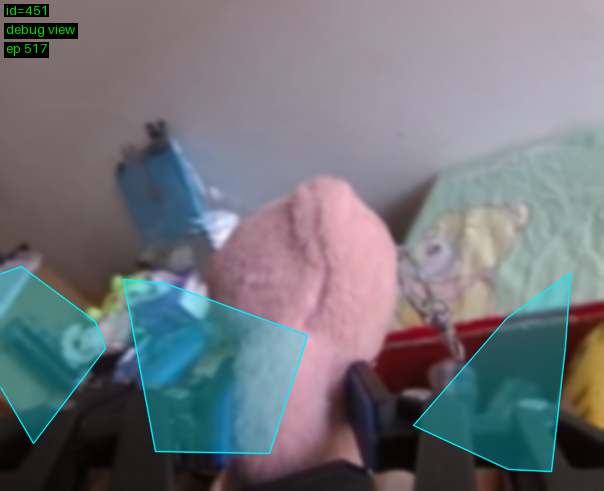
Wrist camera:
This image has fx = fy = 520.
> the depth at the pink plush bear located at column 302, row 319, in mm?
127 mm
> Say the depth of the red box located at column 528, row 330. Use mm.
276 mm
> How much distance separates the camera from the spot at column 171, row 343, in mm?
839 mm
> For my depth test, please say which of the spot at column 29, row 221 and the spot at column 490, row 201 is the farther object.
the spot at column 29, row 221
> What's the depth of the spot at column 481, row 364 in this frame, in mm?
312 mm
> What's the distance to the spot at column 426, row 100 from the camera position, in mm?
679 mm
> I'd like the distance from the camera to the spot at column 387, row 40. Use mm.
642 mm
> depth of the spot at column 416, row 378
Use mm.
346 mm
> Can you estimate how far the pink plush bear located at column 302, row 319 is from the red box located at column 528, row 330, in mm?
198 mm
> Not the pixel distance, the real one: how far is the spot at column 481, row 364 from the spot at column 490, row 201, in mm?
348 mm
